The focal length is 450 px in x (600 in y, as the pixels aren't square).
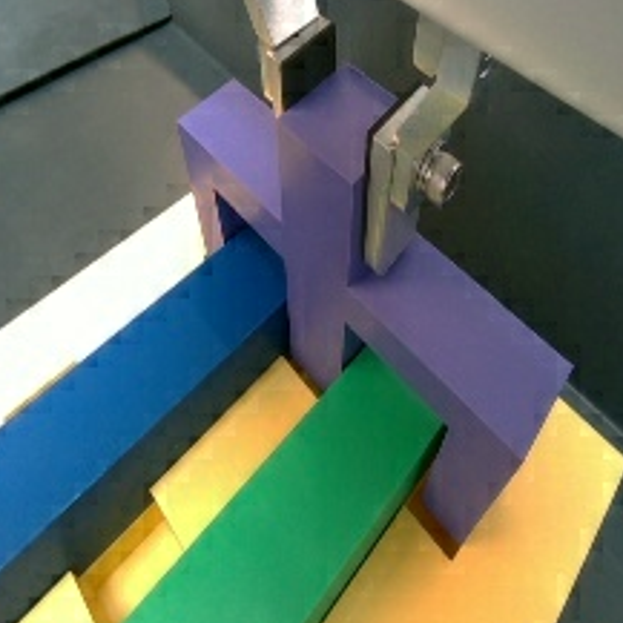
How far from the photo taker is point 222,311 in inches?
7.22

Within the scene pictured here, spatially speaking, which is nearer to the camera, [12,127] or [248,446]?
[248,446]

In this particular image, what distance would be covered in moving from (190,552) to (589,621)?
0.189 metres

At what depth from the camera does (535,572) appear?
167mm

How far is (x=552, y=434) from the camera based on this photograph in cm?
19.3

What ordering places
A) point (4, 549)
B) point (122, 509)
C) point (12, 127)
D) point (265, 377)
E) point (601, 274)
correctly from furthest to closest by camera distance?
point (12, 127) > point (601, 274) > point (265, 377) > point (122, 509) > point (4, 549)

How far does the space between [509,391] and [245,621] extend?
3.61 inches

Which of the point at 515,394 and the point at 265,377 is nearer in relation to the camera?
the point at 515,394

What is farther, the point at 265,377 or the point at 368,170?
the point at 265,377

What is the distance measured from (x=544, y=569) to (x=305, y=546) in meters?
0.094

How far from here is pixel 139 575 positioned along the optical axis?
18.6cm

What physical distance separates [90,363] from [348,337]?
0.327ft

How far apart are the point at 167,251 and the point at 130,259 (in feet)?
0.062

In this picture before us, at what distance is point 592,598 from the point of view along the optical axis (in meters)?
0.213

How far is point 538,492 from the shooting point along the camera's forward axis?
182mm

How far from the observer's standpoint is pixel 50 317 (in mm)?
216

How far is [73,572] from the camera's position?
0.553 feet

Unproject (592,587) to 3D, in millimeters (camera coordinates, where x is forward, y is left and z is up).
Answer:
(215, -137, -100)

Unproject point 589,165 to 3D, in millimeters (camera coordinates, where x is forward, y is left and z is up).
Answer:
(229, -146, 58)

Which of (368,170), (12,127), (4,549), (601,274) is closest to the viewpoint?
(368,170)

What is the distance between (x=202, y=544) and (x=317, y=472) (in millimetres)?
41

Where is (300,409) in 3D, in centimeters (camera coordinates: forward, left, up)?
(19.5, 0.5, -3.2)

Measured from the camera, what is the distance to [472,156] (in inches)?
10.73
